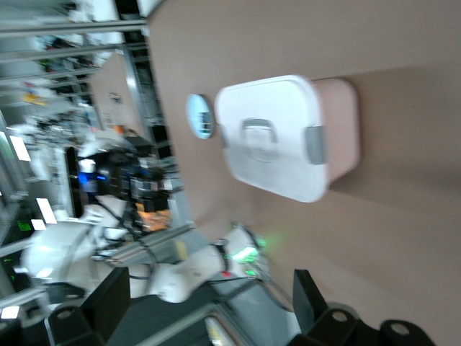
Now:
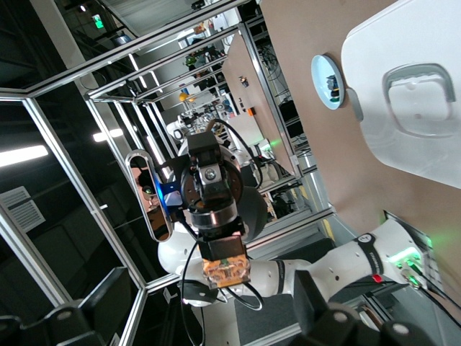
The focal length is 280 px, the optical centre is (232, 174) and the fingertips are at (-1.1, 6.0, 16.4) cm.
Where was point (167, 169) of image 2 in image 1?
[85, 162]
